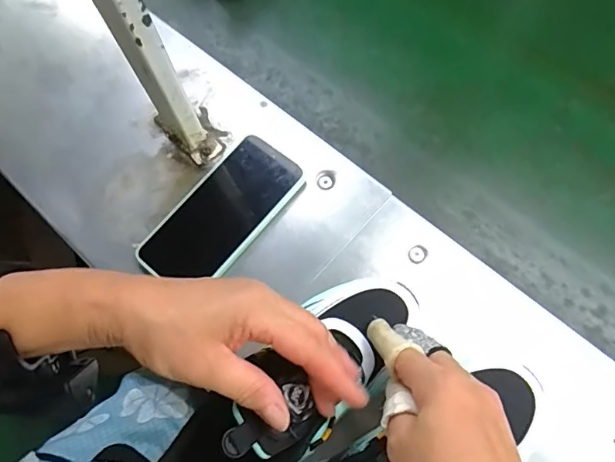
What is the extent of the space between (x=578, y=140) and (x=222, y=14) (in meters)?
0.417

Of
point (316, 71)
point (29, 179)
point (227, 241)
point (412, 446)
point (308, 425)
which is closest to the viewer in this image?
point (412, 446)

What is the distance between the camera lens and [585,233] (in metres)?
0.429

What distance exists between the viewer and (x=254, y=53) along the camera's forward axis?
53.0cm

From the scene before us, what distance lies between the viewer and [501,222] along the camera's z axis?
1.434ft

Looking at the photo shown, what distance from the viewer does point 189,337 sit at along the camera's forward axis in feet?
0.802

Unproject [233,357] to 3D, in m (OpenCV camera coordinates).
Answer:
(-0.040, 0.068, 0.253)

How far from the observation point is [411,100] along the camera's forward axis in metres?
0.495

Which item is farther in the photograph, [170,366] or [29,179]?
[29,179]

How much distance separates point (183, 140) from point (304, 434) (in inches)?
11.49

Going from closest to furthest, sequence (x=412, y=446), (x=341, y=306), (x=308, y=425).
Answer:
(x=412, y=446), (x=308, y=425), (x=341, y=306)

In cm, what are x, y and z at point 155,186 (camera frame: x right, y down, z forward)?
(-14.8, -4.4, 45.4)

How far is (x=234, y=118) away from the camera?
0.480 metres

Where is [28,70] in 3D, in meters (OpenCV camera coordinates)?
(-0.313, -0.180, 0.525)

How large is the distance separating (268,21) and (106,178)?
263 millimetres

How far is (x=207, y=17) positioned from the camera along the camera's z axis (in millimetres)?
567

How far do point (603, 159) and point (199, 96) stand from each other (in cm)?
40.4

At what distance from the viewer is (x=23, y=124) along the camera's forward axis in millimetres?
488

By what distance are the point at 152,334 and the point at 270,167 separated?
0.755 feet

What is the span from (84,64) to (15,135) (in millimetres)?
114

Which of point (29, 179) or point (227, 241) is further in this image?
point (29, 179)

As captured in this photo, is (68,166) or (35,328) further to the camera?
(68,166)

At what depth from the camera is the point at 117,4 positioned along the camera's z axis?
0.974ft
